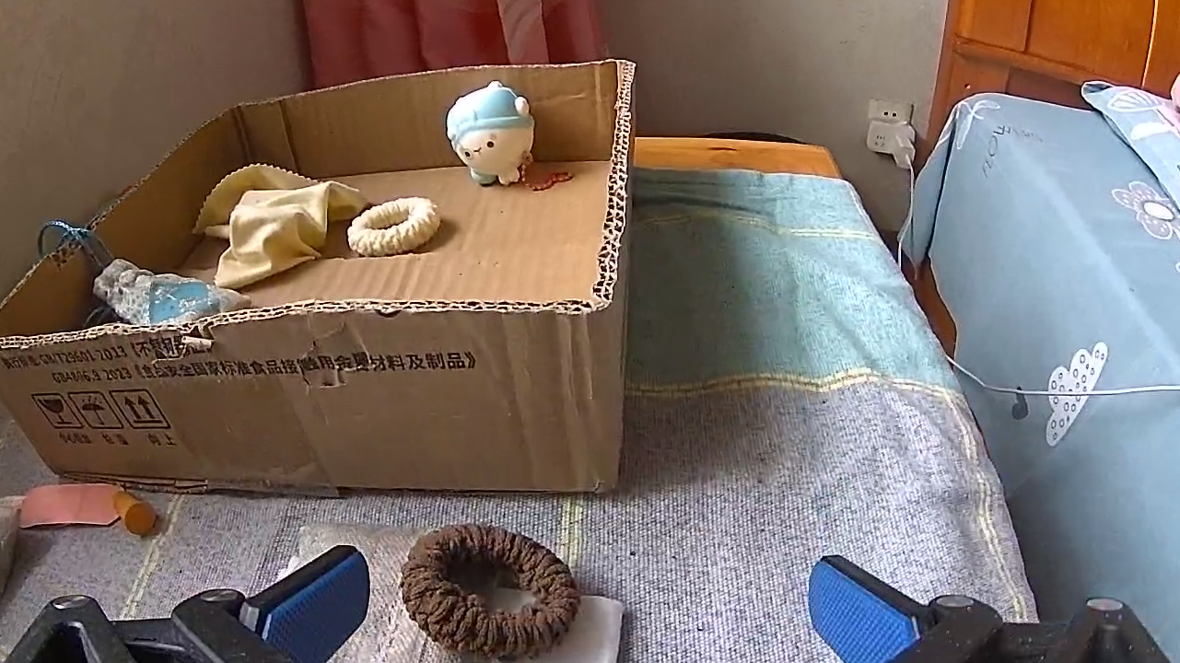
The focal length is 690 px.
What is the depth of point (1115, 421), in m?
0.501
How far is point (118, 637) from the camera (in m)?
0.071
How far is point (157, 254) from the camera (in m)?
0.310
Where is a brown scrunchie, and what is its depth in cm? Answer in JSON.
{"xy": [453, 616], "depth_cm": 16.6}
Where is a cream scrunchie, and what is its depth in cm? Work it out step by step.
Position in the image: (396, 225)
Edge pixels: (347, 238), (440, 215)
Size in pixels = √((440 − 347)² + (238 − 215)²) = 96 px
Actual size ≈ 4.6 cm
Distance = focal length × actual size / size in pixels = 690 × 4.6 / 96 = 33.1 cm
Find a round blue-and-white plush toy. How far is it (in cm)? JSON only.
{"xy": [488, 125], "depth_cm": 33.6}
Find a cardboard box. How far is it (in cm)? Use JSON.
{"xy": [468, 362], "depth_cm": 18.3}
